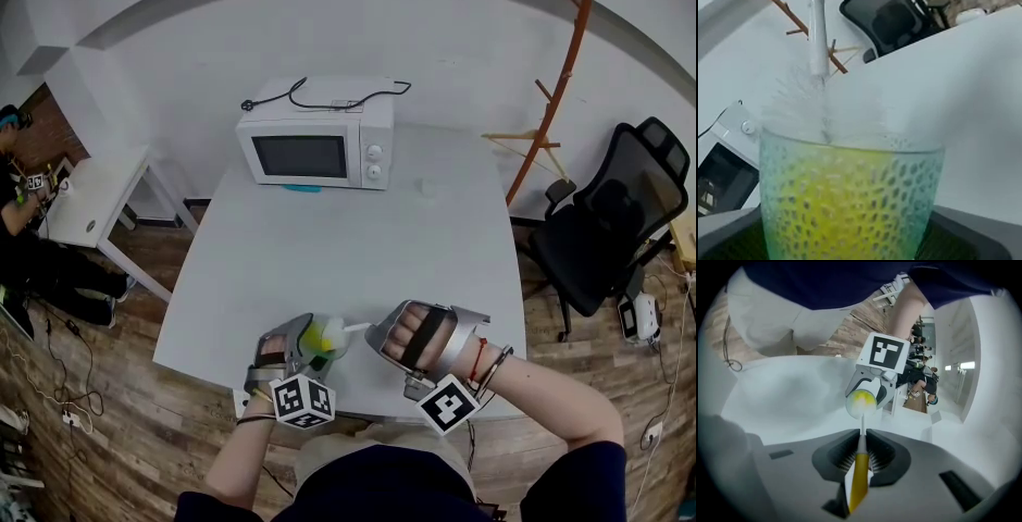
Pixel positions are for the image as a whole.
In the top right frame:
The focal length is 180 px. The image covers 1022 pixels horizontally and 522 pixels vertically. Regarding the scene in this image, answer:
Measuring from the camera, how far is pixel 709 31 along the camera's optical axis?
0.715 metres

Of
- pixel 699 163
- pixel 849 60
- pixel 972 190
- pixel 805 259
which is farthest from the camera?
pixel 849 60

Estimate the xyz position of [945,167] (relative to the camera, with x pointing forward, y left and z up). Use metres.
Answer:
(0.229, -0.110, -0.049)

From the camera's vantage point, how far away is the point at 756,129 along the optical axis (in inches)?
18.39

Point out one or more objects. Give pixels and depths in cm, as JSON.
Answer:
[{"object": "cup", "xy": [847, 228], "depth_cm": 5.5}]

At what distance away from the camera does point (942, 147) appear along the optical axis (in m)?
0.247

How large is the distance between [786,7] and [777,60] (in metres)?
0.307

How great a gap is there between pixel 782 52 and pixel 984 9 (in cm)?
212.6

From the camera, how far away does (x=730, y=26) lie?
30.99 inches

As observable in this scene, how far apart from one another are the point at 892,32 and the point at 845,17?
38.8 cm

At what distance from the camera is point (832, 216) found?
0.054 metres

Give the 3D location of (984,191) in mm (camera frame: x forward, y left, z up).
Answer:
(179, -134, -67)

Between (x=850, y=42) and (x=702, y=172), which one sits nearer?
(x=702, y=172)

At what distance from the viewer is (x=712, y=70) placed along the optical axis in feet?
2.414

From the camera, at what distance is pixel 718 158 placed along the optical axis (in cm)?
40.5

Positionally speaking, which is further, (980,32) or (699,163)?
(699,163)

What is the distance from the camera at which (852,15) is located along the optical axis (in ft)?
4.079

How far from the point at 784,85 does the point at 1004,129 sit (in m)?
1.034
